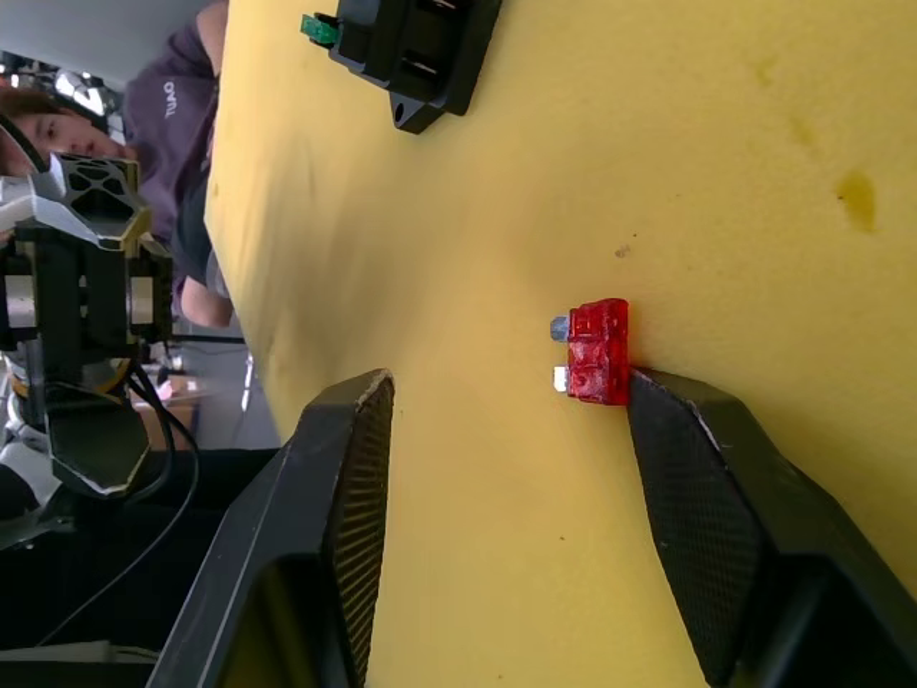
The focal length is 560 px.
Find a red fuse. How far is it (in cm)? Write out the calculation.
Pixel: (593, 376)
Edges: (589, 305), (592, 402)
Span in pixels = sqrt((592 - 589)^2 + (402 - 305)^2) = 97 px
Real span ≈ 1.7 cm
Depth = focal length * real span / span in pixels = 560 * 1.7 / 97 = 9.8 cm
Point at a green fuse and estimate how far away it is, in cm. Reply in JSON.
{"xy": [313, 27], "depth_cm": 14.7}
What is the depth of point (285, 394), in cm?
26.5
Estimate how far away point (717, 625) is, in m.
0.07
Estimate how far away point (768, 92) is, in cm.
7.6
